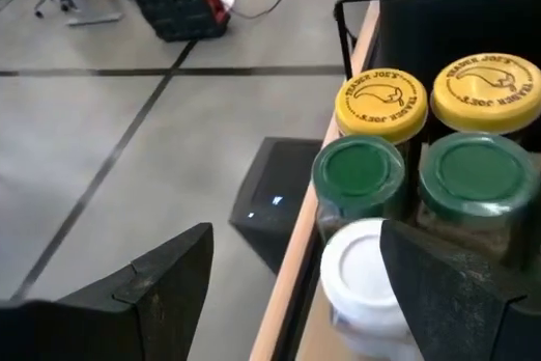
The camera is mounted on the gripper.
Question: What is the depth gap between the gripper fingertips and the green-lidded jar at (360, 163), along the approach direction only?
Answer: 55 millimetres.

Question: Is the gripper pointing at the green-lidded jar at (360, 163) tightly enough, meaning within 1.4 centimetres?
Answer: No.

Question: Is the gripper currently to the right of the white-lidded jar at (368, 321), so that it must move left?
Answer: No.

